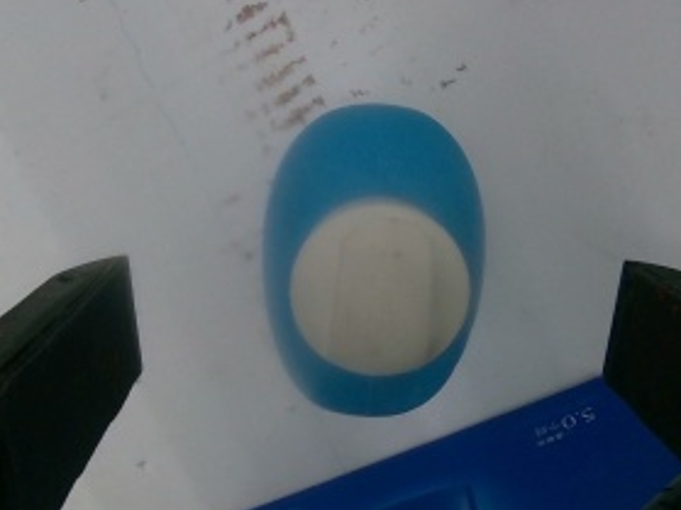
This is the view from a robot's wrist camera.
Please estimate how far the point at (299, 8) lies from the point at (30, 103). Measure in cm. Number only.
14.6
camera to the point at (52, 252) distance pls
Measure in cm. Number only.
28.2
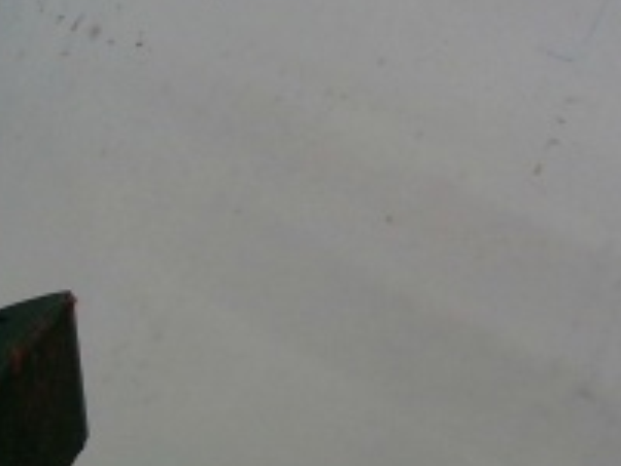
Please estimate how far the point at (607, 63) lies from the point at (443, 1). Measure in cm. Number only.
7.4
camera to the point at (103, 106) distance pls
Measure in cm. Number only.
31.7
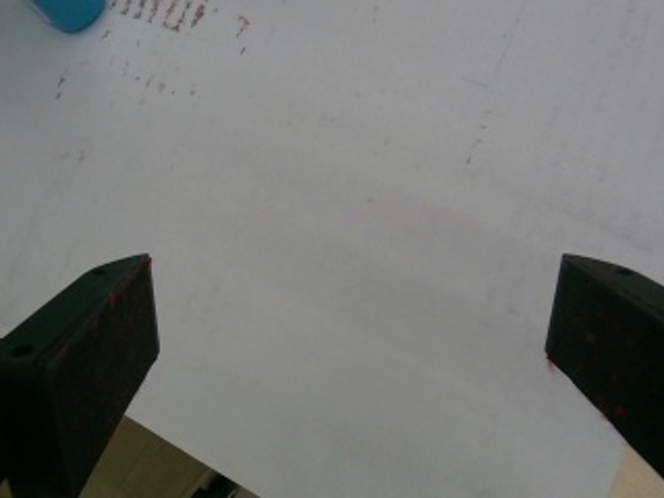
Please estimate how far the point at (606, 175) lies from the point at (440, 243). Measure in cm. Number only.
9.8
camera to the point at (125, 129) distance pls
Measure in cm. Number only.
30.9
